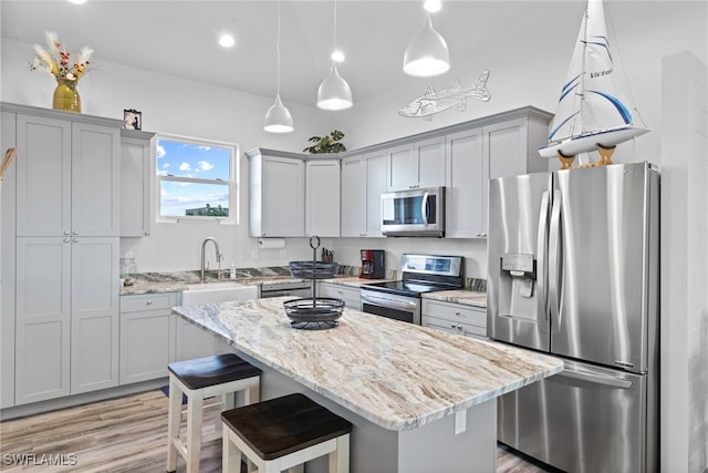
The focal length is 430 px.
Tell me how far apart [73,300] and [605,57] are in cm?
419

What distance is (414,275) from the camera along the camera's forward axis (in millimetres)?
4422

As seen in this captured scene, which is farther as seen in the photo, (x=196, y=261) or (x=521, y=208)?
(x=196, y=261)

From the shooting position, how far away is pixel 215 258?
477 cm

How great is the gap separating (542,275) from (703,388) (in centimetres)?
105

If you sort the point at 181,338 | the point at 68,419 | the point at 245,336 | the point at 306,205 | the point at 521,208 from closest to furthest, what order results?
the point at 245,336 < the point at 521,208 < the point at 68,419 < the point at 181,338 < the point at 306,205

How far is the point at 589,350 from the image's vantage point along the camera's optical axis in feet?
7.77

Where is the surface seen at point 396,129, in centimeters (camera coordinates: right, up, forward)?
(48, 121, 483)

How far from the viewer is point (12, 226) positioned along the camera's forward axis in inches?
126

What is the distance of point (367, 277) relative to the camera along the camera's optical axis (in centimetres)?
485

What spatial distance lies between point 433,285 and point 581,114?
2062 millimetres

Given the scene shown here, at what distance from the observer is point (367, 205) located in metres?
4.71

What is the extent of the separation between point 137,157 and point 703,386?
454 centimetres

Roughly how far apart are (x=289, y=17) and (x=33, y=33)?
218 centimetres

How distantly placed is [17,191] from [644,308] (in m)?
4.20

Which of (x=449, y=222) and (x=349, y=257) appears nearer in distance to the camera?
(x=449, y=222)

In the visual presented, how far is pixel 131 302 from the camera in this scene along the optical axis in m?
3.70

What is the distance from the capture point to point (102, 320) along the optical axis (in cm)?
356

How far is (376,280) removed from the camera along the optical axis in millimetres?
4621

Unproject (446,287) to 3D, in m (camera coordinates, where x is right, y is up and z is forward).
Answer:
(0.86, -0.47, 4.00)

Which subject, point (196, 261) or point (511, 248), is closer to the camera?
point (511, 248)

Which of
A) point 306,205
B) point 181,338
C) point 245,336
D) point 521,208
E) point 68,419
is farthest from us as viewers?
point 306,205

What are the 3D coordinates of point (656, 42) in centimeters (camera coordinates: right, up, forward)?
(200, 128, 283)
